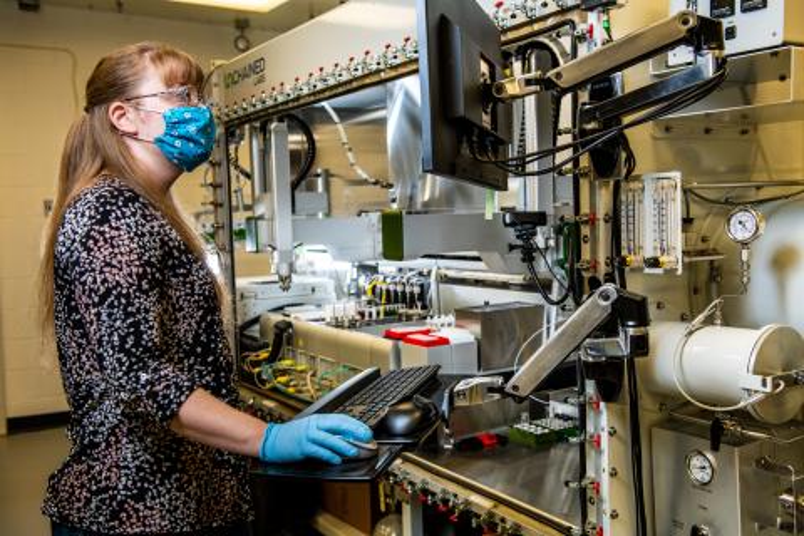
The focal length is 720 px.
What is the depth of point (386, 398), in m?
1.497
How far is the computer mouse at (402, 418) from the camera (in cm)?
129.6
